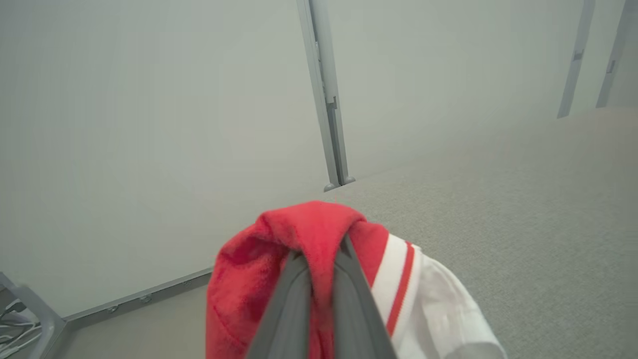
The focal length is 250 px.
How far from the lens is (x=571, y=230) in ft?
0.94

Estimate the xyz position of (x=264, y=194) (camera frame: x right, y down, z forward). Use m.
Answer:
(-0.175, -0.016, 0.777)

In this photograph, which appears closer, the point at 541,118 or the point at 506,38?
the point at 506,38

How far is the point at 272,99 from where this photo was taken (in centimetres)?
67.1

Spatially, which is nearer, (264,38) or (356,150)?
(264,38)

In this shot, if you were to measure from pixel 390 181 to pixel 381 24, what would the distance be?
49.0 centimetres

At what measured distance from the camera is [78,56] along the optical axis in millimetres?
499

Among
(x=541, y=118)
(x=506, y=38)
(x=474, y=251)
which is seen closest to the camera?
(x=474, y=251)

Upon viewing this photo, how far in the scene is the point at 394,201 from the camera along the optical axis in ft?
1.38

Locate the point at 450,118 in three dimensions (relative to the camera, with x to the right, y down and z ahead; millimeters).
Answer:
(472, -292, 874)

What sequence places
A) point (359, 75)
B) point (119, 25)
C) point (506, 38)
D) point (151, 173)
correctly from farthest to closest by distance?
point (506, 38), point (359, 75), point (151, 173), point (119, 25)

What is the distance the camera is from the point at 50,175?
1.853ft

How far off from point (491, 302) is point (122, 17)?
812 mm

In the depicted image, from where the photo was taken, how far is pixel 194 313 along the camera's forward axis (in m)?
0.76

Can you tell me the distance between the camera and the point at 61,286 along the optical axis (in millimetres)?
679

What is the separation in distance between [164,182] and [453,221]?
2.281 feet

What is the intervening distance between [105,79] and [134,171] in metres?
0.22

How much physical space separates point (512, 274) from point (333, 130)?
0.62 meters

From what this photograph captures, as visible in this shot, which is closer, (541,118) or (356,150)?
(356,150)

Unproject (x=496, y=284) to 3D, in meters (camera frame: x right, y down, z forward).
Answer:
(0.181, 0.086, 0.245)

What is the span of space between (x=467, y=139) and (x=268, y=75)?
77.5 centimetres

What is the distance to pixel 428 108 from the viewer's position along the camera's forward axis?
2.726ft

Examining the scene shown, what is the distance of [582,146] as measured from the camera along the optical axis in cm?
45.5
